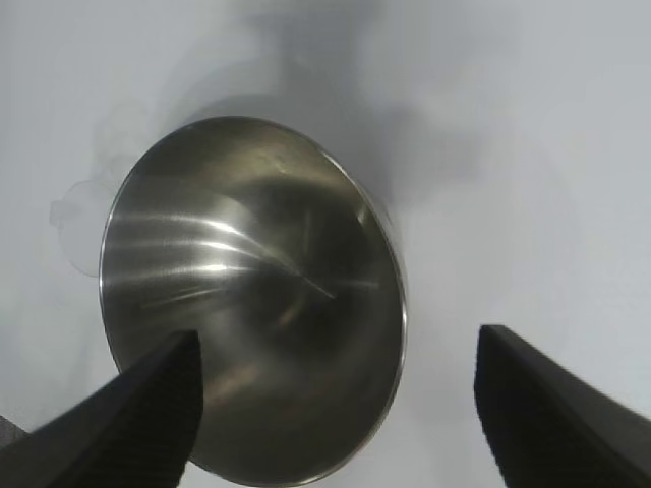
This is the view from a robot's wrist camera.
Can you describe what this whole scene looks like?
A shiny metal bowl rests on a pale, smooth surface, with light streaks reflecting off its inside. Two dark gripper fingers reach in from the bottom of the view, and soft shadows fall on the surface beyond the bowl.
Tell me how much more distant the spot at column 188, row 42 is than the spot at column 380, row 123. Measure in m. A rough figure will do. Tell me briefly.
0.06 m farther.
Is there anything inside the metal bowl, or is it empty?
The metal bowl looks empty.
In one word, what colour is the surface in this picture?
White
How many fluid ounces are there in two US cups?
16 fluid ounces
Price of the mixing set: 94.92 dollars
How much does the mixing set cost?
94.92 dollars
